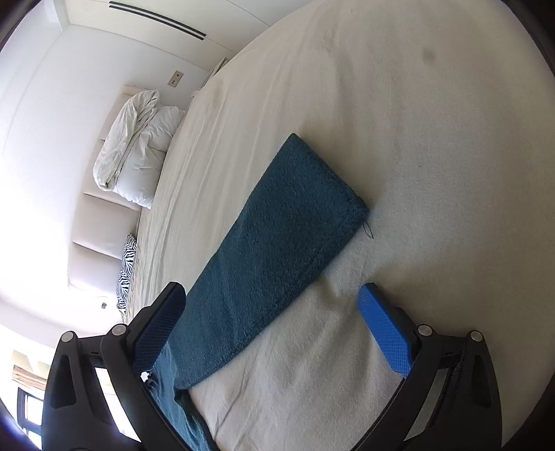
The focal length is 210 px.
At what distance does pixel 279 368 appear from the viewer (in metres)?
0.112

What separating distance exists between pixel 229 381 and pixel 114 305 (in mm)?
2399

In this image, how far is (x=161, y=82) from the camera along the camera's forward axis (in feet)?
4.317

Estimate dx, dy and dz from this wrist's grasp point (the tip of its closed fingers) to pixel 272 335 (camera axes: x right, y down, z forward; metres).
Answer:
(-0.002, 0.036, -0.004)

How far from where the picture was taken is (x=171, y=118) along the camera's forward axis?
2.893ft

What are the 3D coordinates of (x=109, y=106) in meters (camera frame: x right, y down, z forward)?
(-1.307, -0.926, 1.135)

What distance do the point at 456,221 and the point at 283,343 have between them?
113 millimetres

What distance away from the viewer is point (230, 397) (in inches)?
5.51

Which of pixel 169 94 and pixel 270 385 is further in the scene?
pixel 169 94

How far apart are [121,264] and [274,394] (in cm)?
197.1

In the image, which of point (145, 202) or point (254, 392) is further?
point (145, 202)

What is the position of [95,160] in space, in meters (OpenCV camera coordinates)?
(-1.379, -0.481, 1.178)

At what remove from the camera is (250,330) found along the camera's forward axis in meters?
0.141

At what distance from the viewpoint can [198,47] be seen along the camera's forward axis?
1183 millimetres

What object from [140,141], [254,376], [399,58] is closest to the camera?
[399,58]

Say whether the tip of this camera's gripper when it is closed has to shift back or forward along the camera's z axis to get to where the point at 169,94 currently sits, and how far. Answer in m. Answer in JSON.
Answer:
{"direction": "forward", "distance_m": 1.251}

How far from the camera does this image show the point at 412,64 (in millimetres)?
85

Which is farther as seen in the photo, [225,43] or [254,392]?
[225,43]

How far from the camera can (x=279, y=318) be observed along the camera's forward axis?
12.5 cm

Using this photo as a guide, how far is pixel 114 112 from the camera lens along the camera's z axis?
3.785 feet

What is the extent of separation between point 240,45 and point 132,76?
3.052 ft

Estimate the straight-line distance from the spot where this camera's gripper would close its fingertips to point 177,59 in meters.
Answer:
2.038

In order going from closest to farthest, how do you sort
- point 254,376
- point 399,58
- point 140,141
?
point 399,58
point 254,376
point 140,141

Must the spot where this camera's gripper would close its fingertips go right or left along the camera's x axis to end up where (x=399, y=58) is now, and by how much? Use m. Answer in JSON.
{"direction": "right", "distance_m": 0.084}

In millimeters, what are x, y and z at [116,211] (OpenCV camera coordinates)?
(-1253, -91, 1376)

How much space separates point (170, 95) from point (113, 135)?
0.893 metres

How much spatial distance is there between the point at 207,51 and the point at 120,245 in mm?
1753
